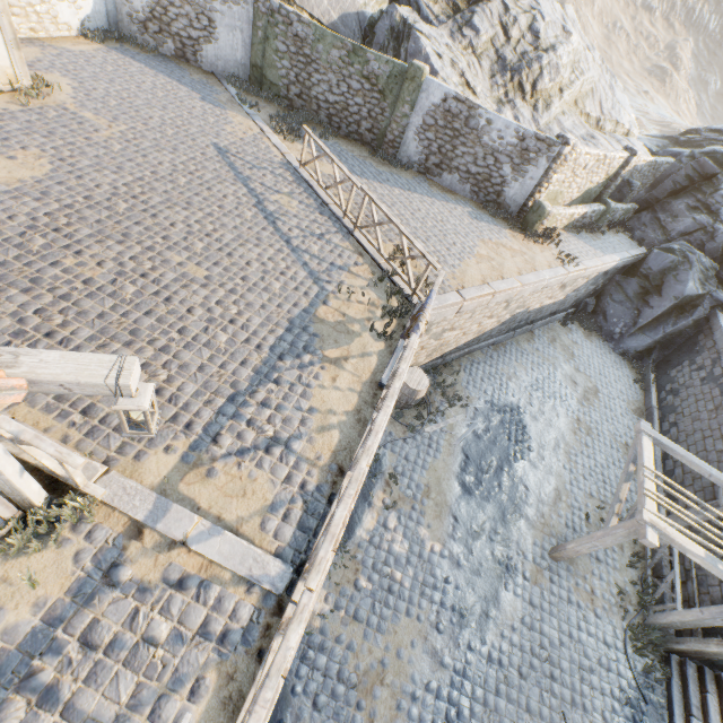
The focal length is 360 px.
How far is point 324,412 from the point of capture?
6.49m

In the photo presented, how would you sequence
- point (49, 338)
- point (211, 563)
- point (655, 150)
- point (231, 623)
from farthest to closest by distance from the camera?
1. point (655, 150)
2. point (49, 338)
3. point (211, 563)
4. point (231, 623)

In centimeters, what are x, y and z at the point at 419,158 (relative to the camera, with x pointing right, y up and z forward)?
(239, 833, 1484)

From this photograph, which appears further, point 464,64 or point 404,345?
point 464,64

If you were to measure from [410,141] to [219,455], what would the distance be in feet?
47.0

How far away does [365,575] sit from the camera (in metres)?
8.05

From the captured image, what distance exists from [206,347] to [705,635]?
42.5 ft

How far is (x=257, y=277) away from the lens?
8172 mm

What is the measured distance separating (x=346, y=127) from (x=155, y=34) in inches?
329

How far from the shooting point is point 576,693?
7.88 metres

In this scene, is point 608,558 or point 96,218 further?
point 608,558

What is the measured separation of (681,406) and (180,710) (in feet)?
57.9

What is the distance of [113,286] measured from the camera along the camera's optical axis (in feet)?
22.4

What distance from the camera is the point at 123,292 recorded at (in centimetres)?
680

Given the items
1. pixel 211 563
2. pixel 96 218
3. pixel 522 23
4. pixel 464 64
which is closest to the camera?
pixel 211 563

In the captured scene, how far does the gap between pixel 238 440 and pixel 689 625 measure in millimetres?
11196

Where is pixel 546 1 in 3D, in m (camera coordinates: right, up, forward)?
(10.59, 20.62, 20.72)

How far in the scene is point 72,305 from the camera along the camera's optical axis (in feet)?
20.6

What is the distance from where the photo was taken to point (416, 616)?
7.86 m

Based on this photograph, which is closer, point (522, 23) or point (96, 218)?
point (96, 218)

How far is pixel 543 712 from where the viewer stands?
24.5ft

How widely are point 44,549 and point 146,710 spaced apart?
2080mm

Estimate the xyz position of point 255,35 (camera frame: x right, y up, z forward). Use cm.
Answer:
(-411, 1268, 1406)
